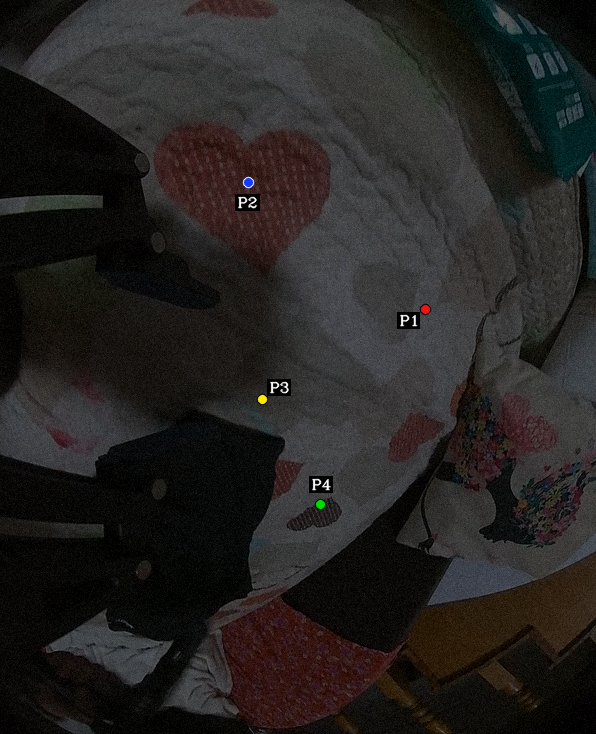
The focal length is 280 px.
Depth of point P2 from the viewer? 0.120 metres
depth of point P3 0.199 metres
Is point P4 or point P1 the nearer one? point P1
